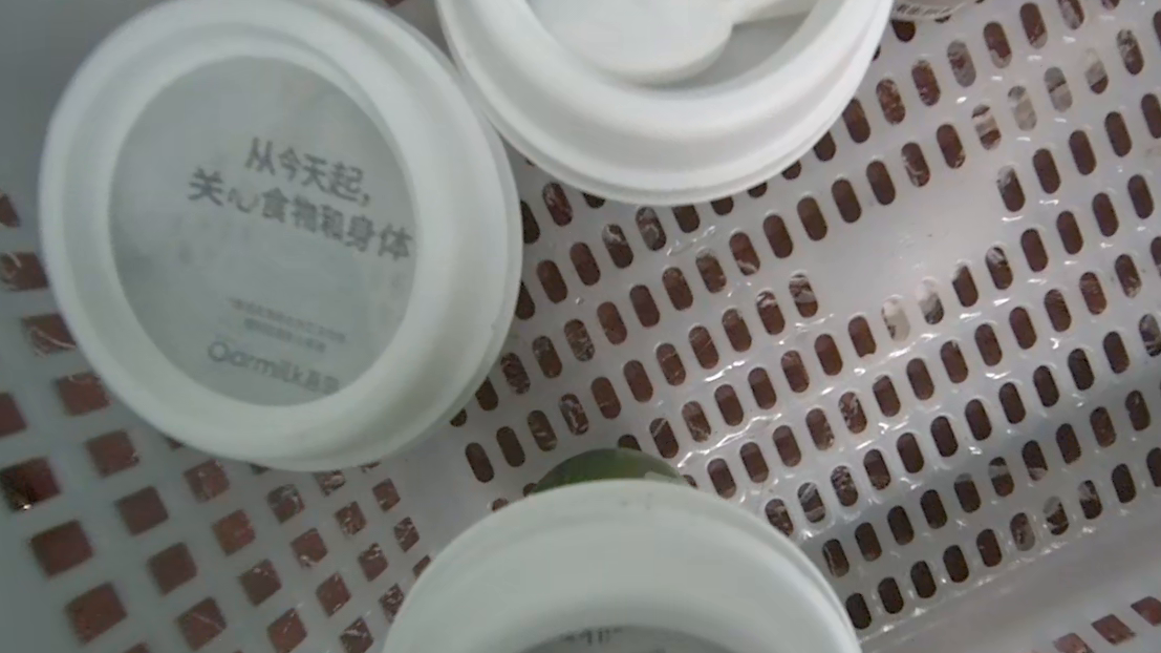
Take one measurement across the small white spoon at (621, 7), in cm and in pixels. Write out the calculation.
Physical span: about 3.6 cm
Edges: (530, 2), (780, 16)
Span in pixels = sqrt((780 - 530)^2 + (16 - 2)^2) = 250 px
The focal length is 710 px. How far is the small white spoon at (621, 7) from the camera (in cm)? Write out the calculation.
Depth = focal length * physical span / span in pixels = 710 * 3.6 / 250 = 10.2 cm
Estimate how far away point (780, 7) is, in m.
0.103
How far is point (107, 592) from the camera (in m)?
0.108
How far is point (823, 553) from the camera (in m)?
0.192
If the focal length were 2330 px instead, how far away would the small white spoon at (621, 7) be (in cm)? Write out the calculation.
Depth = focal length * physical span / span in pixels = 2330 * 3.6 / 250 = 33.6 cm
